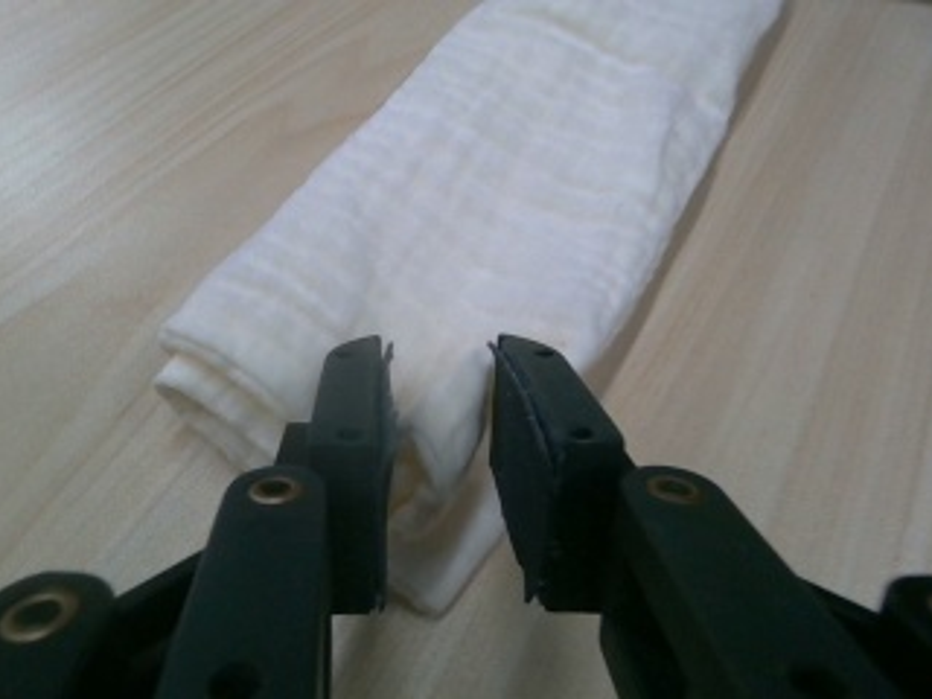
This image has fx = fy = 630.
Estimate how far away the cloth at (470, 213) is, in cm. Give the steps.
True size ≈ 7.7 cm
Endpoints: (356, 131), (620, 322)
Apparent size = √((620 − 356)² + (322 − 131)²) = 326 px
Distance from the camera = focal length × true size / apparent size = 630 × 7.7 / 326 = 14.9 cm
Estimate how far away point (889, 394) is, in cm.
13.7
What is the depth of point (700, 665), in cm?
5.1
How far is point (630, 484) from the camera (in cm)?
7.0
